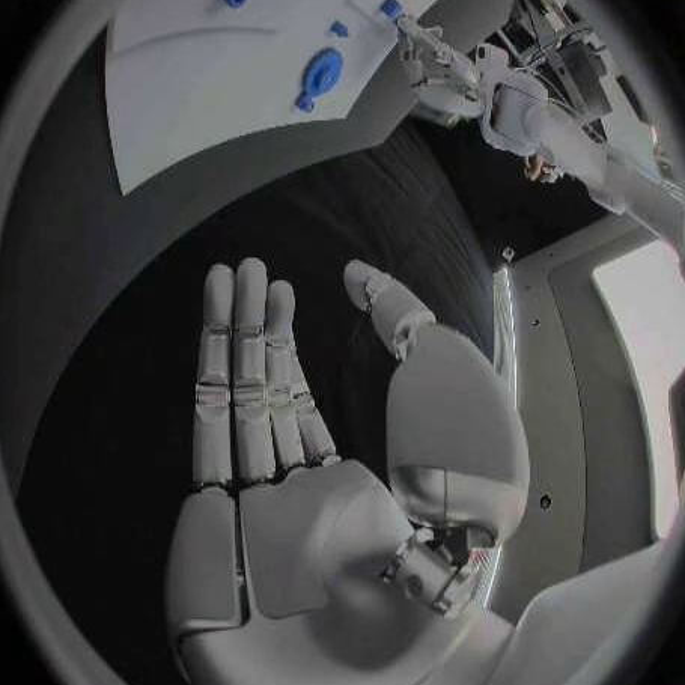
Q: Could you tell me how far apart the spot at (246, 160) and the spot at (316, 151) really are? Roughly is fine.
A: I get 0.21m.
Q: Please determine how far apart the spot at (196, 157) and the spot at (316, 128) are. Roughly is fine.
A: It comes to 0.24m.
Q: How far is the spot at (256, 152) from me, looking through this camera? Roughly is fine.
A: It's roughly 0.23m from the lens.
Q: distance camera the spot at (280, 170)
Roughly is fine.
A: Roughly 0.33m from the viewpoint.
